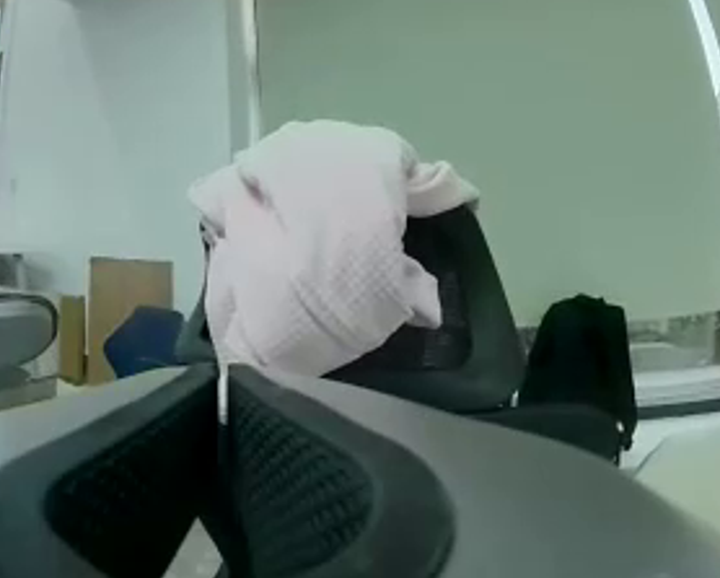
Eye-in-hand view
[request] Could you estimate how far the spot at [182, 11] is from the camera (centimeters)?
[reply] Around 137.1 centimeters
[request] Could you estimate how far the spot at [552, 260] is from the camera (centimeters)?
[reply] Around 140.0 centimeters
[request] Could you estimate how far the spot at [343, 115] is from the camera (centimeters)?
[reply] Around 147.8 centimeters
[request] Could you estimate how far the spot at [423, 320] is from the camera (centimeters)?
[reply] Around 24.9 centimeters
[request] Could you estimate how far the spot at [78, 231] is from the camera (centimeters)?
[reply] Around 181.8 centimeters
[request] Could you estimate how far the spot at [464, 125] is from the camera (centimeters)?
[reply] Around 137.5 centimeters
